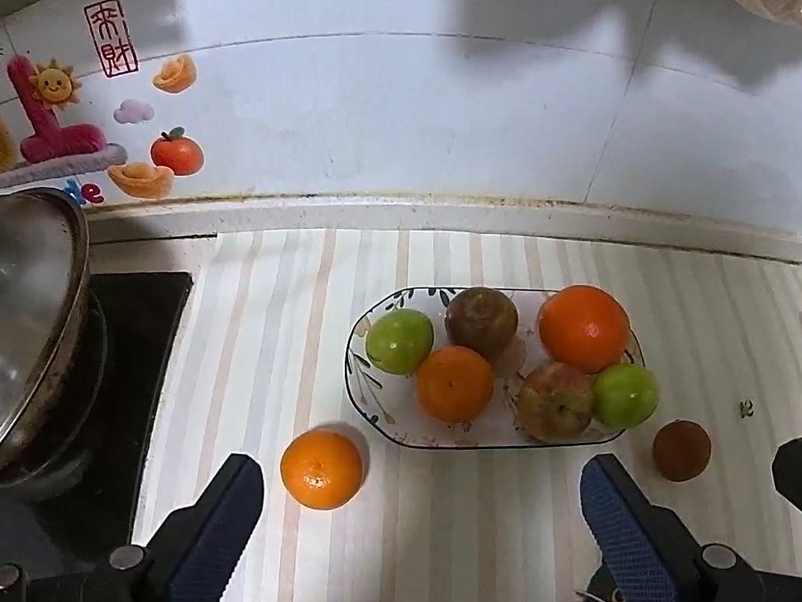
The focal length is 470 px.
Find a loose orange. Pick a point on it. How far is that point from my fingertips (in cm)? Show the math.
Where the fingertips would meet: at (418, 452), depth ≈ 13.1 cm
Loose orange: at (321, 470), depth ≈ 33.6 cm
Ahead = object depth - fingertip depth = 33.6 - 13.1 = 20.5 cm
Right of the fingertips ≈ -7.2 cm
Down from the fingertips ≈ 7.0 cm
Total distance = sqrt(ahead^2 + right^2 + down^2) = sqrt(20.5^2 + (-7.2)^2 + 7.0^2) = 22.8 cm
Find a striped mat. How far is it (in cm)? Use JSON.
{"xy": [479, 548], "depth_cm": 35.4}
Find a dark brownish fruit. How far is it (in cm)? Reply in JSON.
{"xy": [682, 451], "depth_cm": 35.5}
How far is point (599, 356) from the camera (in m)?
0.384
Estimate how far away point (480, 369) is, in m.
0.378
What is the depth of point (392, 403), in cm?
40.8
